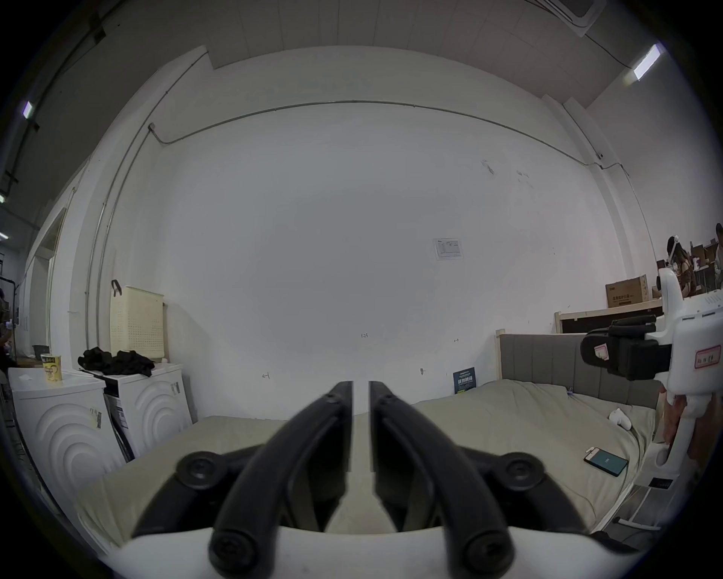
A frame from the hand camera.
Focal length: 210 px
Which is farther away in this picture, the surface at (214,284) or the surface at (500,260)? the surface at (500,260)
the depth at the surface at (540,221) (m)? 1.58 m
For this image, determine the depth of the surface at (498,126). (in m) 1.81 m
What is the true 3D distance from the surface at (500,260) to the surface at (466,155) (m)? 1.06 m
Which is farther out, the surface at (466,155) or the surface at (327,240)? the surface at (466,155)
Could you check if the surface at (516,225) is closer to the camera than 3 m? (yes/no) yes
